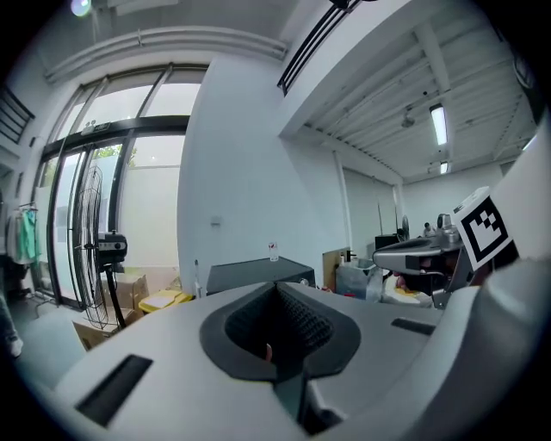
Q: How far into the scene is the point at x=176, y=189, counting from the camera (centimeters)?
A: It's 142.2 cm away.
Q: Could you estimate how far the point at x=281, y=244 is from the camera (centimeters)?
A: Depth: 158.9 cm.
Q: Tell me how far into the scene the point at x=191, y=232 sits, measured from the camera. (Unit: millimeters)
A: The point at x=191, y=232 sits about 1194 mm away.
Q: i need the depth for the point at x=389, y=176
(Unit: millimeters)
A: It's roughly 3367 mm from the lens.
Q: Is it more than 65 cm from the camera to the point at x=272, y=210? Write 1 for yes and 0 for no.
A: 1
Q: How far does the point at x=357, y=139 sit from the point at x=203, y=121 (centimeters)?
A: approx 277.5 cm
